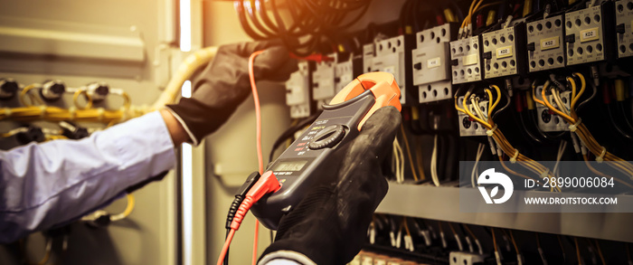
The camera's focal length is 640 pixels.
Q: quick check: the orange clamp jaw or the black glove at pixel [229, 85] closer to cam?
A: orange clamp jaw
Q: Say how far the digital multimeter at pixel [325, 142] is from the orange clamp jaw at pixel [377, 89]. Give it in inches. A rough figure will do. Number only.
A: 4
